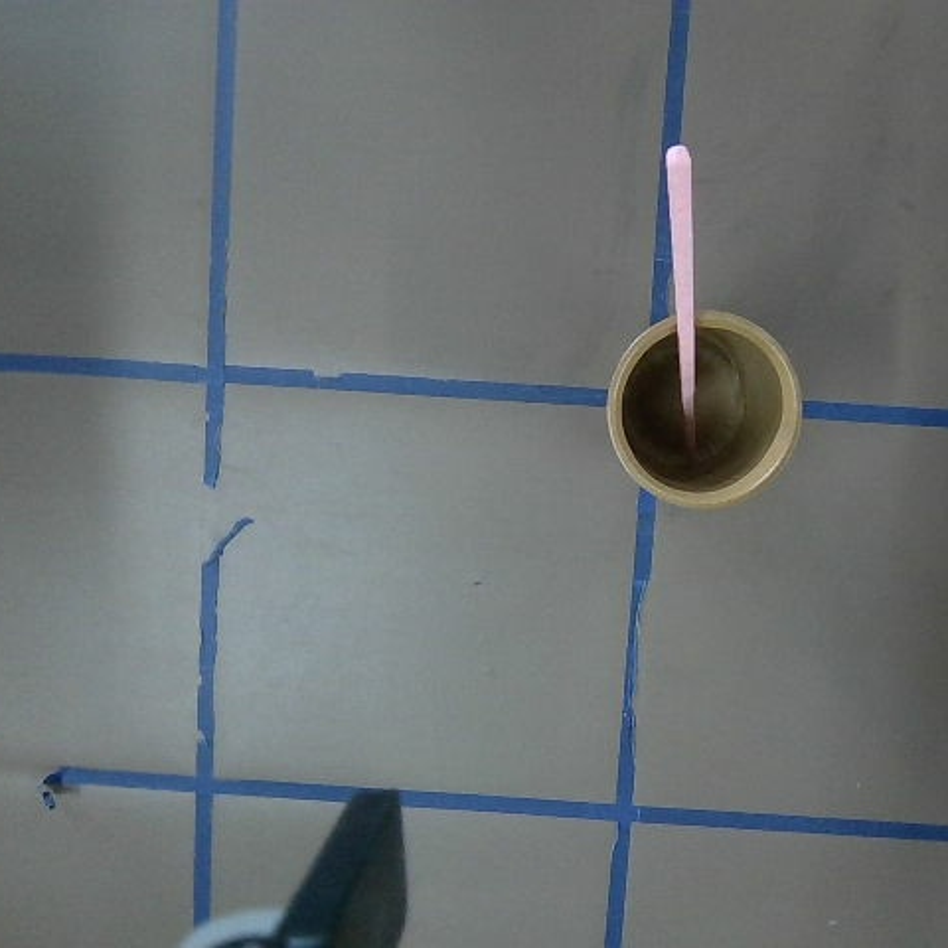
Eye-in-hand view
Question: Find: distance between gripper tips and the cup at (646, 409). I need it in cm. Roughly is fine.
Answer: 35 centimetres.

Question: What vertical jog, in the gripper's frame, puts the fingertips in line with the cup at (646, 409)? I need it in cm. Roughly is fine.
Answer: 5 centimetres up.

